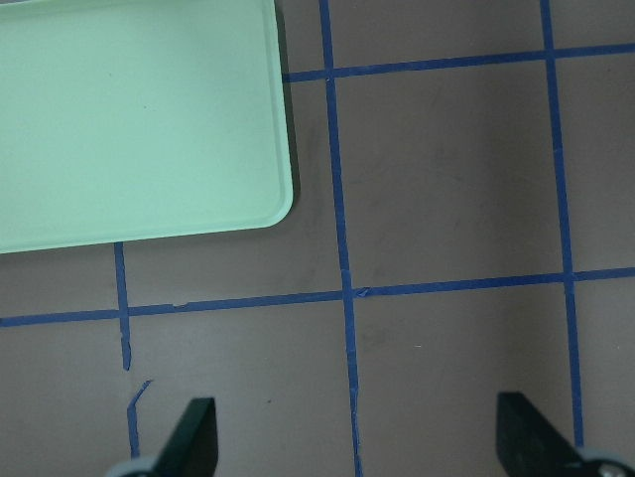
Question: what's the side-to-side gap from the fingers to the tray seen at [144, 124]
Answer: left by 20.2 cm

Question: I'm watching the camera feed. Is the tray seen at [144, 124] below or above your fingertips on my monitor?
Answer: above

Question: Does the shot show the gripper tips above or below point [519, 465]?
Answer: above

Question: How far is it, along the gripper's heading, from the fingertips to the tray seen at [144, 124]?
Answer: 34.6 cm

